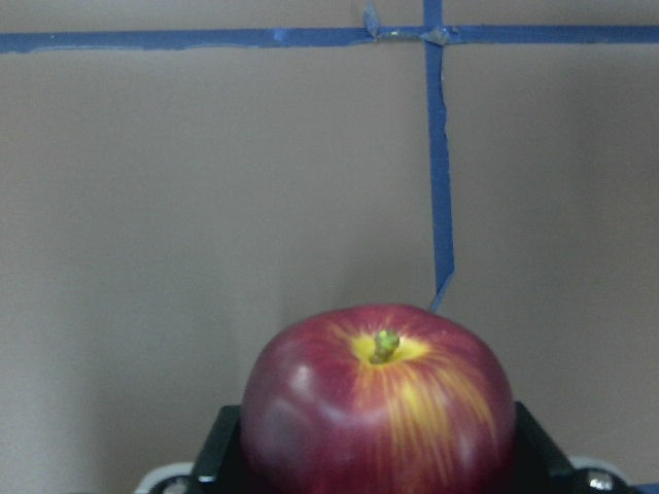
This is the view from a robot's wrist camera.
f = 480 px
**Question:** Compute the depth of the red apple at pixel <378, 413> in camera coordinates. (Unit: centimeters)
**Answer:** The depth is 13.4cm.

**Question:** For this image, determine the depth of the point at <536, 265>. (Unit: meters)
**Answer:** Depth: 0.244m.

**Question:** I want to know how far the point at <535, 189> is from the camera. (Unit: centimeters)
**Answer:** It's roughly 24.6cm from the lens.

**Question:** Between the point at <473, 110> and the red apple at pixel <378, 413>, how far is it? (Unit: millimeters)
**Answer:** The distance is about 172mm.

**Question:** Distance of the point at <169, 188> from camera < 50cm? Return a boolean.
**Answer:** true

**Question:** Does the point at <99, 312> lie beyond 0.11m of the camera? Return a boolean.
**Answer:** true

